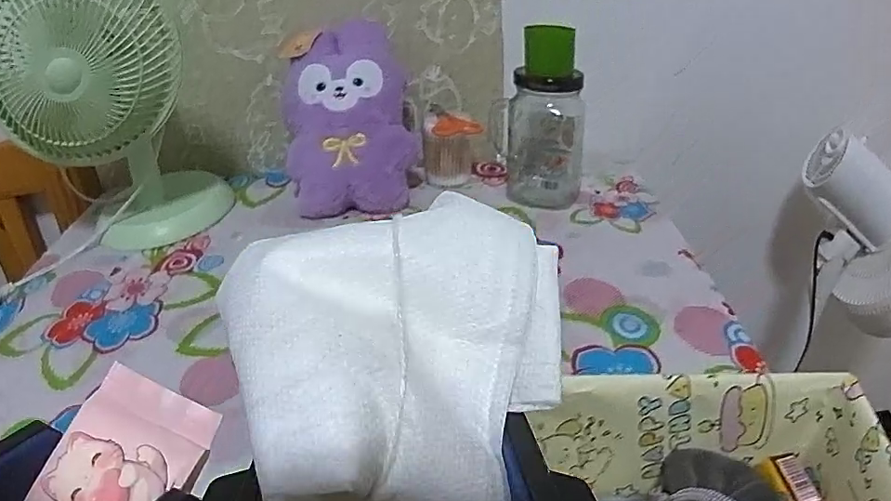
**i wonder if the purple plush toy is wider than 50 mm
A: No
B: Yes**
B

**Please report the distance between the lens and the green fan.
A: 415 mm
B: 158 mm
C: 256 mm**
A

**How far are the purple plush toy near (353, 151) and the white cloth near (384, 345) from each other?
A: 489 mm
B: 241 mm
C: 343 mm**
A

